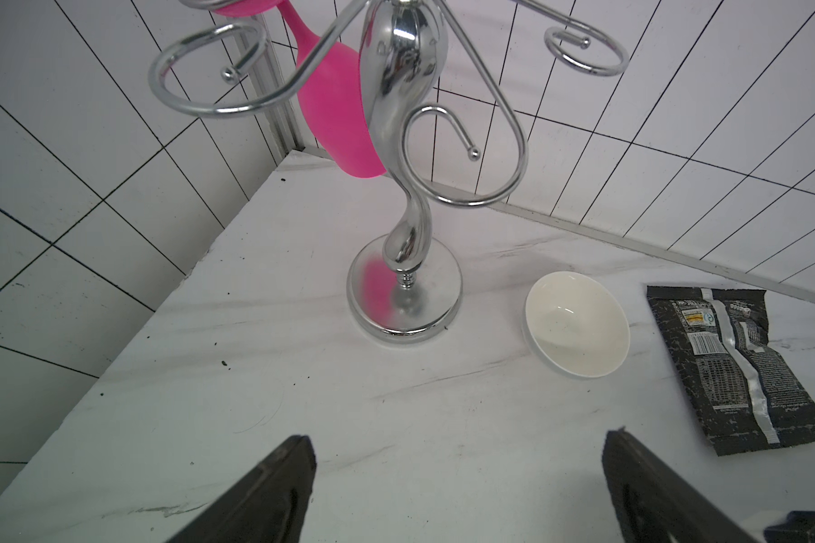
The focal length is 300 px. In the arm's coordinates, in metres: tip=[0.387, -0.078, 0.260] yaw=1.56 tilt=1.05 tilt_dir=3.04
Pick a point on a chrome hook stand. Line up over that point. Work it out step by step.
Chrome hook stand: at (405, 276)
Where the gripper would land: (413, 471)
Error right in the image ≈ -0.022 m
Error up in the image ≈ 0.184 m
Image right, in the arm's axes = (cos(yaw), sin(yaw)) = (cos(1.56), sin(1.56)) = (0.011, 1.000)
Image up, in the arm's axes = (-sin(yaw), cos(yaw)) = (-1.000, 0.011)
Move = error right × image right + error up × image up = -0.022 × (0.011, 1.000) + 0.184 × (-1.000, 0.011) = (-0.184, -0.020) m
New position = tip + move = (0.387, -0.078) + (-0.184, -0.020) = (0.203, -0.098) m
Length of the move = √((-0.184)² + (-0.020)²) = 0.185 m
Lined up before moving (within 0.02 m)? 0.185 ≥ 0.02, so no
